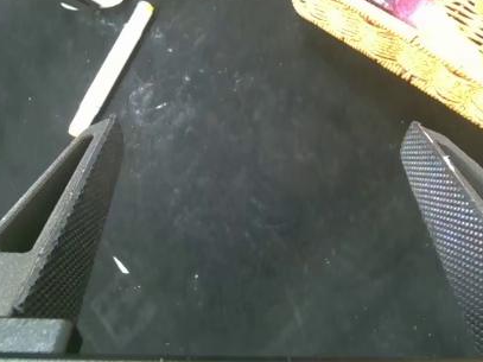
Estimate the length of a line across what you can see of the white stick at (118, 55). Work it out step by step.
Real size: about 15.5 cm
Opposite edges: (73, 136), (148, 3)
Size in pixels = sqrt((148 - 73)^2 + (136 - 3)^2) = 153 px
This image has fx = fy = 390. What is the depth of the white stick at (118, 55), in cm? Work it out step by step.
Distance from the camera = focal length * real size / size in pixels = 390 * 15.5 / 153 = 39.5 cm
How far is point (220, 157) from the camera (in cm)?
33.3
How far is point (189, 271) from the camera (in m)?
0.319
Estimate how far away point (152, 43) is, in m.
0.390
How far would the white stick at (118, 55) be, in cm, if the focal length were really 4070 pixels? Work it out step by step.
Distance from the camera = focal length * real size / size in pixels = 4070 * 15.5 / 153 = 412.3 cm
